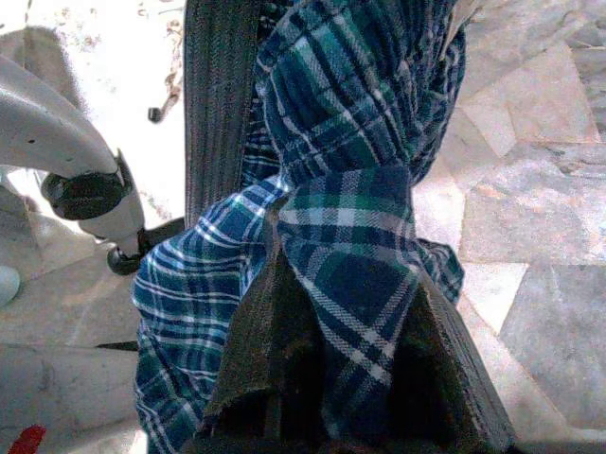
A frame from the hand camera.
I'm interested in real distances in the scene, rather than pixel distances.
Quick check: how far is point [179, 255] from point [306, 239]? 0.060m
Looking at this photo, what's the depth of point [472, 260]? 0.781m
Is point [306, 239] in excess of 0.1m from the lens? no
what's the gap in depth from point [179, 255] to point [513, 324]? 0.621m
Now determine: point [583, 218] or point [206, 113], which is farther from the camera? point [583, 218]
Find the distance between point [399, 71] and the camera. 0.072m
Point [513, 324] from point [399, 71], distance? 0.802m
